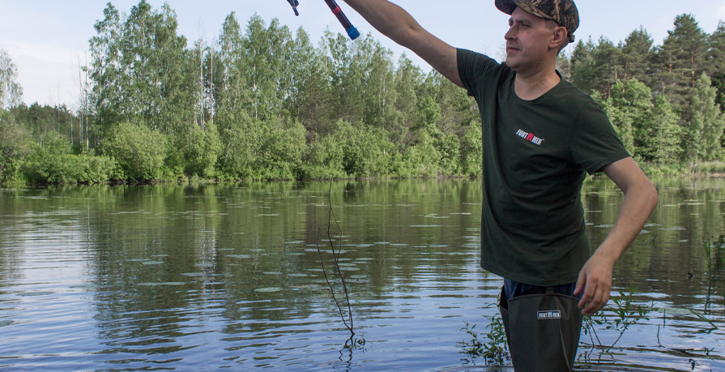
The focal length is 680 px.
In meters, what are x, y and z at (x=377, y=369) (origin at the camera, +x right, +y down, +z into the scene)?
(0.12, 1.40, 5.11)

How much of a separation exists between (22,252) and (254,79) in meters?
55.7

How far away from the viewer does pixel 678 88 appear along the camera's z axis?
253ft

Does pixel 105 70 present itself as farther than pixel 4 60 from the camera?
No

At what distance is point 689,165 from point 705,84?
1005cm

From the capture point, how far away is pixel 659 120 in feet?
225

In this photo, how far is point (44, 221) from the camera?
63.8 feet

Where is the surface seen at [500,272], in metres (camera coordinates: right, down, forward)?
(0.64, 0.41, 3.19)

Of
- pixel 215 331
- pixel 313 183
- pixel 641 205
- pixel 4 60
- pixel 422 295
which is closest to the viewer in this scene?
pixel 641 205

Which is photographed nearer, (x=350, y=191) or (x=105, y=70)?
(x=350, y=191)

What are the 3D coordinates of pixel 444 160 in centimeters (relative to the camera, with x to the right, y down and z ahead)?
(899, -284, 7558)

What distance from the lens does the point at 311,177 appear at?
64.9 m

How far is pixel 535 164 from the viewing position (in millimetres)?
2998

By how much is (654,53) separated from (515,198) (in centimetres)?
8642

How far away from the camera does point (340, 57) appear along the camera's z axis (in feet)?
241

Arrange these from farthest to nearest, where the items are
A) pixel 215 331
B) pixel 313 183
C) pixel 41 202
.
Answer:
1. pixel 313 183
2. pixel 41 202
3. pixel 215 331

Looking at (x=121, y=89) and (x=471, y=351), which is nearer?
(x=471, y=351)

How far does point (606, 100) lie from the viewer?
240 ft

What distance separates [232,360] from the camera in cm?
538

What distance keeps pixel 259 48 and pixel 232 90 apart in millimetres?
7254

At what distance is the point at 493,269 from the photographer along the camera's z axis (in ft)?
10.7

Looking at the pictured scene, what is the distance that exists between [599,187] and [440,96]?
124ft

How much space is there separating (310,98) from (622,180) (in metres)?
68.8
